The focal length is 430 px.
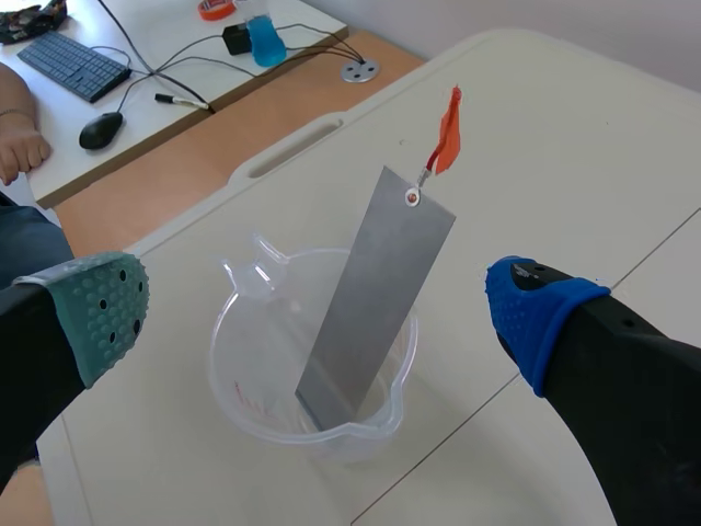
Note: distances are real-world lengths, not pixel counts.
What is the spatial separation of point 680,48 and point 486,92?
257 millimetres

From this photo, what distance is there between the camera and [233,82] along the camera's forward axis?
0.86 meters

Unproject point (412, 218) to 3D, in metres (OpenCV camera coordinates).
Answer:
(0.023, -0.017, 0.174)

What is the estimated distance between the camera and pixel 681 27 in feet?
1.48

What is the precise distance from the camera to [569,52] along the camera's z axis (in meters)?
0.40

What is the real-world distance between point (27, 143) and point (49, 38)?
48.5cm

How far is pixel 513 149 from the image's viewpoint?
0.35 meters

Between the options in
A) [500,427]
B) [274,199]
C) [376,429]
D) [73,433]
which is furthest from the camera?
[274,199]

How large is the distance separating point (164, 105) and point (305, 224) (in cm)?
67.8

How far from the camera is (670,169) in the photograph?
0.31 m

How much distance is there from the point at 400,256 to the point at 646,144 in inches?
10.46

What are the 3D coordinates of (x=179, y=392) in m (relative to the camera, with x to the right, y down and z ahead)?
(-0.115, 0.086, 0.276)

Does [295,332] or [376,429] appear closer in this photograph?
[376,429]

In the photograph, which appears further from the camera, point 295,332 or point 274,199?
point 274,199

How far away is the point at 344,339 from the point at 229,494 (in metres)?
0.11

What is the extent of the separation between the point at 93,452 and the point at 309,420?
0.14 metres

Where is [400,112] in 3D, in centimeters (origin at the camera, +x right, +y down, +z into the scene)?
(4.0, -13.7, 39.4)

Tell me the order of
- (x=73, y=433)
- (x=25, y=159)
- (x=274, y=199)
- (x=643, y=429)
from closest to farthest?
(x=643, y=429)
(x=73, y=433)
(x=274, y=199)
(x=25, y=159)

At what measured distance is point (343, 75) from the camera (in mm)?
828

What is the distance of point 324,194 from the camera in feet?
1.16

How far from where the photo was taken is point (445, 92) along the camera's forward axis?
0.40 metres

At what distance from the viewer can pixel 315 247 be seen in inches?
12.77

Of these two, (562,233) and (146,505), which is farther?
(562,233)
